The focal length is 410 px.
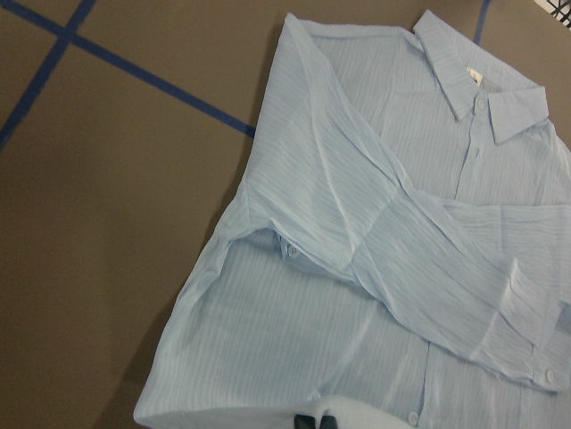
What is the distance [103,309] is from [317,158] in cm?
23.3

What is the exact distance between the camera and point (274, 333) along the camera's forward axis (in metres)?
0.363

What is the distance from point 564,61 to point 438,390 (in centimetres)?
51.5

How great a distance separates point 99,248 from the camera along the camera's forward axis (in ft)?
1.059

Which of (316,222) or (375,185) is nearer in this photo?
(316,222)

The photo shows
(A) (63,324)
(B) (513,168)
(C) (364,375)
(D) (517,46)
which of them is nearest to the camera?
(A) (63,324)

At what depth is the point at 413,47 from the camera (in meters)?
0.493

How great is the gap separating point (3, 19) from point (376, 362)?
432mm

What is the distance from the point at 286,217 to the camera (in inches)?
15.24

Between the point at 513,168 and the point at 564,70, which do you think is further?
the point at 564,70

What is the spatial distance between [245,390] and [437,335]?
0.684 ft

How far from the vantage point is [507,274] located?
1.565ft

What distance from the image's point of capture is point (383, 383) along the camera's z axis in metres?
0.390

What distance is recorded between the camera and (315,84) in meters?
0.429

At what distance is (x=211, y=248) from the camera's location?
1.169 feet

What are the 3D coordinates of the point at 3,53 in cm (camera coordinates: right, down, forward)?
(-22.1, -12.8, 32.2)

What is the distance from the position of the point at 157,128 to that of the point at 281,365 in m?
0.232

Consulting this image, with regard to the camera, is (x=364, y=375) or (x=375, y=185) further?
(x=375, y=185)

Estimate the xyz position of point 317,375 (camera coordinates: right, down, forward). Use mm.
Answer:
(28, 141, 370)

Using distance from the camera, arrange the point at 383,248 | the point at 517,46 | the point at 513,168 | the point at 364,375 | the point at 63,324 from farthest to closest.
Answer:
the point at 517,46 → the point at 513,168 → the point at 383,248 → the point at 364,375 → the point at 63,324

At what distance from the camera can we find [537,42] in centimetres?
59.1

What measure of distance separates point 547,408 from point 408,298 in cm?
22.2

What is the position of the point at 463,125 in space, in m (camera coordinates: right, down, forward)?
(0.215, -0.110, 0.502)
